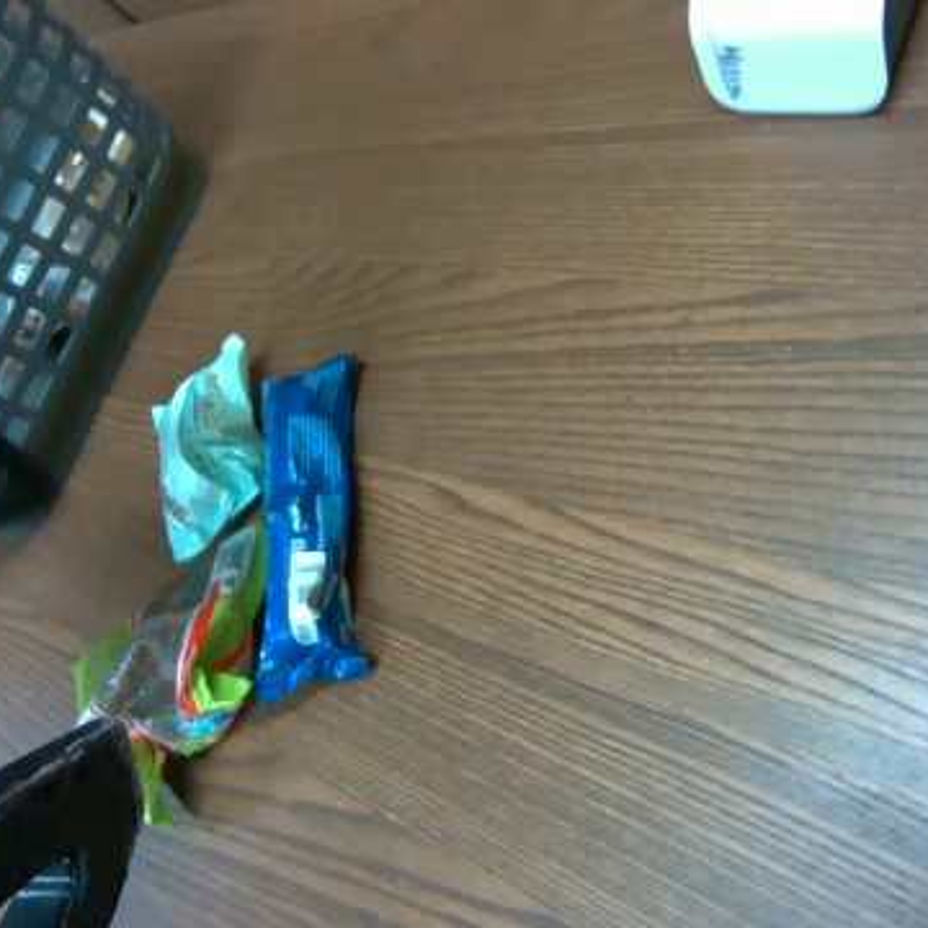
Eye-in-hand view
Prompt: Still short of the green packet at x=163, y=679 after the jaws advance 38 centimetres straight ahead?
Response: No.

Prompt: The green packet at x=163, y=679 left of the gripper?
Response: Yes.

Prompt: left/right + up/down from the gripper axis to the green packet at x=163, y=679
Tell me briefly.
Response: Move 18.9 centimetres left and 20.3 centimetres down.

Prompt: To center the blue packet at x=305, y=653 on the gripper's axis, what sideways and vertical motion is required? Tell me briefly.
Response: Go 11.4 centimetres left and 18.4 centimetres down.

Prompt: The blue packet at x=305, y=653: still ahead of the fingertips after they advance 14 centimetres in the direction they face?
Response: Yes.

